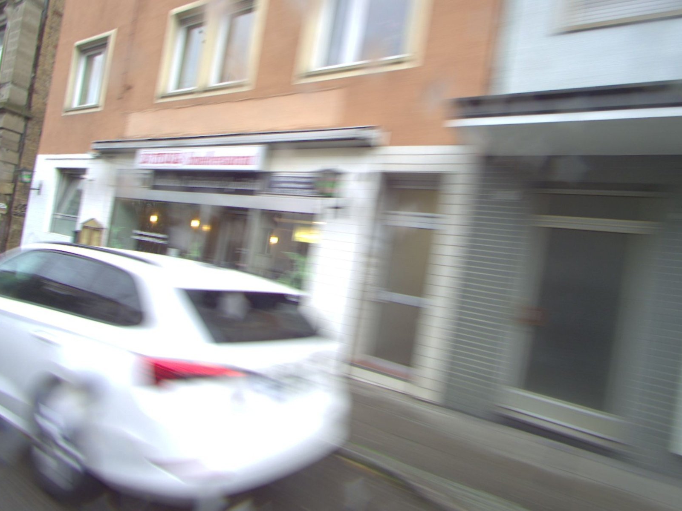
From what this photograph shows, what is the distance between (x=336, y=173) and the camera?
559 centimetres

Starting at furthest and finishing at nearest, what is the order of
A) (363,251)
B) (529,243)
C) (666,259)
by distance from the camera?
(363,251) → (529,243) → (666,259)

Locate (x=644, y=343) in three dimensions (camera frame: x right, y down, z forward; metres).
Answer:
(3.07, 0.86, 4.36)

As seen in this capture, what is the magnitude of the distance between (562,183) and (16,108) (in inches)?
639

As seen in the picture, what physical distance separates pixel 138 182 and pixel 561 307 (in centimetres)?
829

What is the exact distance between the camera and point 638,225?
454 cm

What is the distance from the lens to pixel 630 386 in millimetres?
4361

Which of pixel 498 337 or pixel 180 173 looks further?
pixel 180 173

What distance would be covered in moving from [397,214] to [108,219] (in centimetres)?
700

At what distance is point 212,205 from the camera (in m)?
7.89

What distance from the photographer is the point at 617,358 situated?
14.6 feet

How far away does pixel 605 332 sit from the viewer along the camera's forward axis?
4568mm

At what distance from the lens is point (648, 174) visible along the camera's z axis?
430 cm

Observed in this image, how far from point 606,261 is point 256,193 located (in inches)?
198

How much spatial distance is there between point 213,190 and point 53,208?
659 cm

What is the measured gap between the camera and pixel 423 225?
19.2ft

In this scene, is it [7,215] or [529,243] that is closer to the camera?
[529,243]

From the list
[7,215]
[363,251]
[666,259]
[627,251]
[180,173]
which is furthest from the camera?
[7,215]

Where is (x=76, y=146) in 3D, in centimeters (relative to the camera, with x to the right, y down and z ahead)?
(-687, -272, 1072)

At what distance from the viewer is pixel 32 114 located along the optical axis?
14.0 metres

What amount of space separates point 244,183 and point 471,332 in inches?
176

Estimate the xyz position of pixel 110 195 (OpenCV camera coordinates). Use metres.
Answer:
(-5.26, -1.32, 9.45)

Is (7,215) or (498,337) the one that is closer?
(498,337)
